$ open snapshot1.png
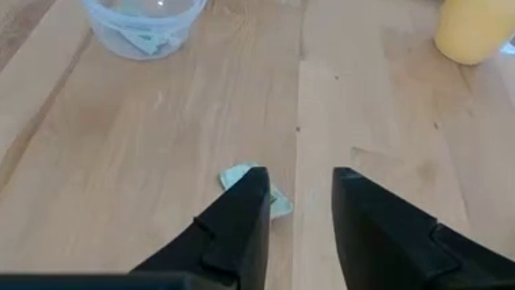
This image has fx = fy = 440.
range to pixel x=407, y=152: 37.2 cm
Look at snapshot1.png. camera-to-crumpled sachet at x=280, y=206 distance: 30.4 cm
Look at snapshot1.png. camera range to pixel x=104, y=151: 30.6 cm
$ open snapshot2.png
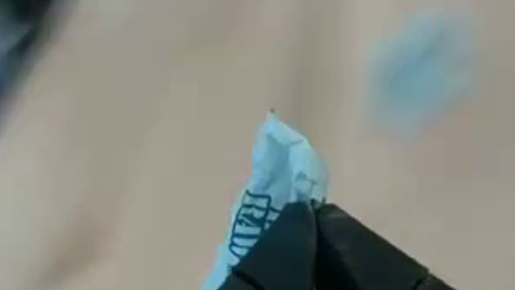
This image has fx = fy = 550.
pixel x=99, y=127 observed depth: 29.3 cm
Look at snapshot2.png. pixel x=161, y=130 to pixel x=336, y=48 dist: 10.2 cm
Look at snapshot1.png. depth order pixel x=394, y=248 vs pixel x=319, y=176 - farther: pixel x=319, y=176
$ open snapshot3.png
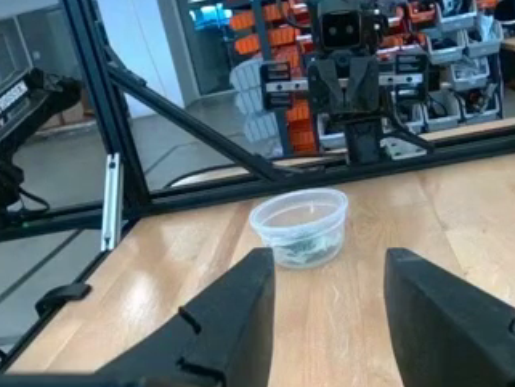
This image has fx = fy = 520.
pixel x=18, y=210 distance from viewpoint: 86.7 cm
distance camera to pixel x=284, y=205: 59.5 cm
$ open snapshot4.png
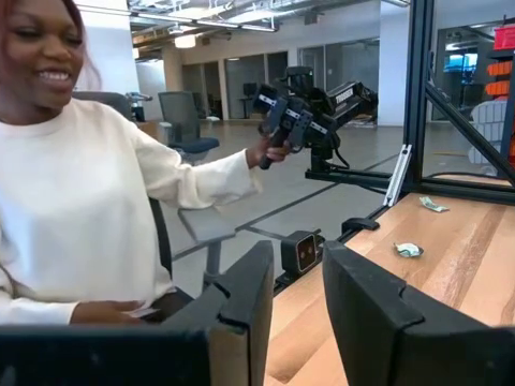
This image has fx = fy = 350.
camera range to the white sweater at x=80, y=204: 55.3 cm
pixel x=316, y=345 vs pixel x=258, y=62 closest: pixel x=316, y=345
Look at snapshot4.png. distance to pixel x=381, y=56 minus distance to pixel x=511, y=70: 292.5 cm
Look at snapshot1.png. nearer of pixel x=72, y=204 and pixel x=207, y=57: pixel x=72, y=204
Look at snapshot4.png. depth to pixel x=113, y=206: 59.1 cm
